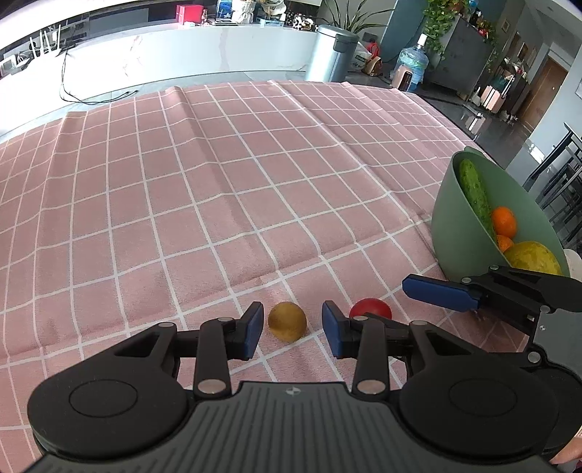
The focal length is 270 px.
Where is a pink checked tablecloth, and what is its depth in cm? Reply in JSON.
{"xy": [218, 181], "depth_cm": 23.5}
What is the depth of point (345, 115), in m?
0.38
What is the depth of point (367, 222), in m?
0.25
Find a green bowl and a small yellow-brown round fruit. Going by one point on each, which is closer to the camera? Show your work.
Green bowl: pixel (454, 226), depth ≈ 19.4 cm
Small yellow-brown round fruit: pixel (287, 321), depth ≈ 16.0 cm
Depths: 16.0 < 19.4
Closer to the camera: small yellow-brown round fruit
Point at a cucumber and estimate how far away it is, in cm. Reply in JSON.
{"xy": [477, 196], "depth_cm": 22.4}
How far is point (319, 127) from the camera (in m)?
0.34
